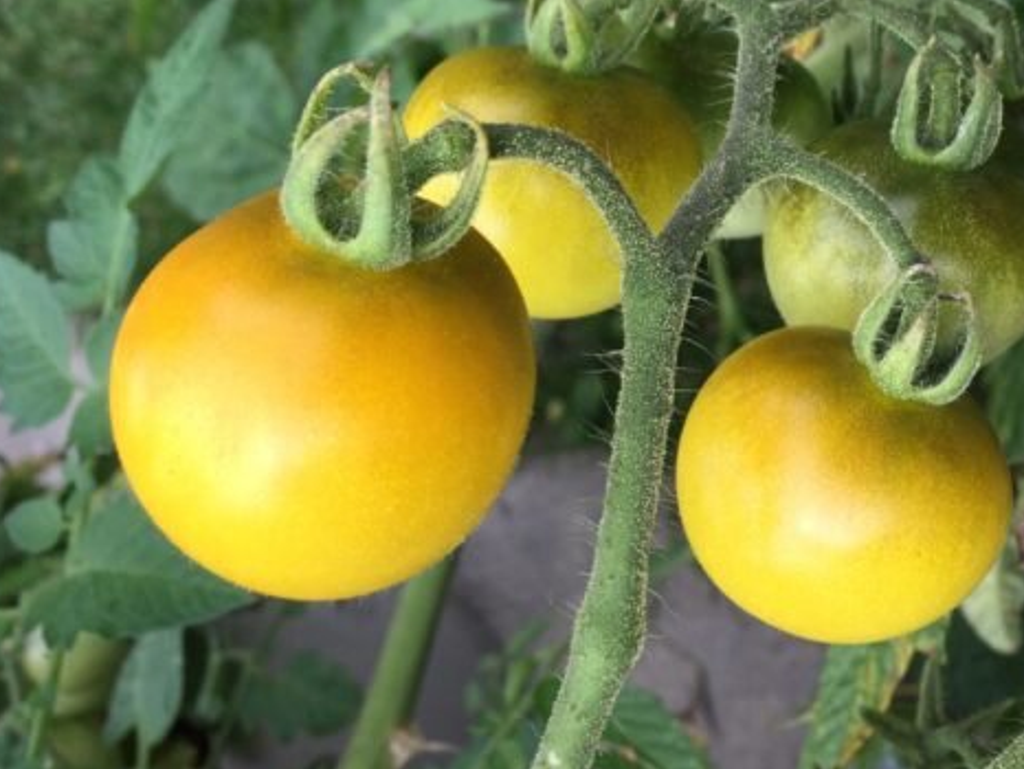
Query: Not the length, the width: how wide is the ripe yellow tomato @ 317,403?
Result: The ripe yellow tomato @ 317,403: about 34 mm.
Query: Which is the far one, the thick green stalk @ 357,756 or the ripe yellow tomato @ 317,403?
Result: The thick green stalk, it's more distant.
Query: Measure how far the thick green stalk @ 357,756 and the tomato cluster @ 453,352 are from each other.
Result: 177 mm
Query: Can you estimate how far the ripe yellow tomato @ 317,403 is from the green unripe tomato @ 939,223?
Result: roughly 66 mm
